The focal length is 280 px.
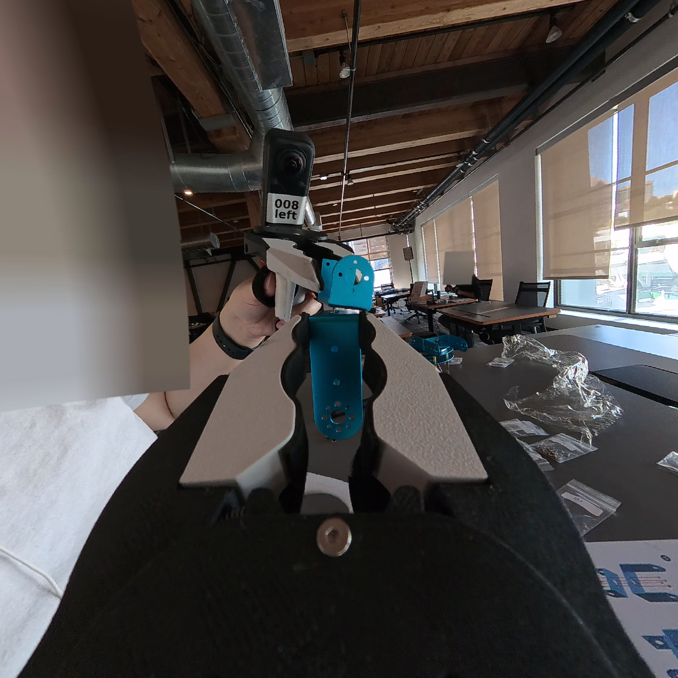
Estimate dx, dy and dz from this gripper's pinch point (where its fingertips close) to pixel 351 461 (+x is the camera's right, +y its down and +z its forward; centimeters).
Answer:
(1.9, 18.2, 24.1)

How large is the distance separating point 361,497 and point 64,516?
0.25 meters

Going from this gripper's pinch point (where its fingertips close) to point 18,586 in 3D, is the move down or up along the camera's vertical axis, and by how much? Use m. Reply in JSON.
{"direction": "down", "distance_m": 0.141}

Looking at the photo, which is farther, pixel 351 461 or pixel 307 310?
pixel 351 461

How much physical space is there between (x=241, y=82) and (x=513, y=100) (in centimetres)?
398.9

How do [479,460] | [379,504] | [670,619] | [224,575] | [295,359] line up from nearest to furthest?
[224,575]
[479,460]
[295,359]
[670,619]
[379,504]

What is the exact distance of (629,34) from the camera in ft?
9.22

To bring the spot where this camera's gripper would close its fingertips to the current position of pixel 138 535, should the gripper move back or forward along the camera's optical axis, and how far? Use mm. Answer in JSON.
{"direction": "back", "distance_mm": 99}

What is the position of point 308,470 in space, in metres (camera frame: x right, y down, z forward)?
(-0.041, 0.180, 0.389)

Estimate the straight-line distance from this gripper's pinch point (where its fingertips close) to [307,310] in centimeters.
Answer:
12.7

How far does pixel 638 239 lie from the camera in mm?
3332

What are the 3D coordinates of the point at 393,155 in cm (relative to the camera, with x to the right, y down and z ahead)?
(92.2, -307.5, 477.7)

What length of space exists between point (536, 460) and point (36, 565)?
0.43 m

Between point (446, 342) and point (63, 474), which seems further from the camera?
point (446, 342)

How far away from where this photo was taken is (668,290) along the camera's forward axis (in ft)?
10.34

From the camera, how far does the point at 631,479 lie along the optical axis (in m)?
0.29

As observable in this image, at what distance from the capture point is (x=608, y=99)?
3144 mm

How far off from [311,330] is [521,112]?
4.83m

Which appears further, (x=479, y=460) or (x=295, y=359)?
(x=295, y=359)

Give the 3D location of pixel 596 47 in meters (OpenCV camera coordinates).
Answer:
(2.340, -2.641, 2.581)

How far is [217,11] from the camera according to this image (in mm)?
1420

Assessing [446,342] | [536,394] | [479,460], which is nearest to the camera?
[479,460]

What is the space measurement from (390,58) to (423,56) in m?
0.35

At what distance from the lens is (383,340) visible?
109 millimetres

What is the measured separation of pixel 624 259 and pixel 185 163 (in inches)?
200.55

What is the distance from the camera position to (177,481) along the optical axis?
6.3 cm

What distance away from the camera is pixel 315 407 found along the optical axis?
14.4 cm
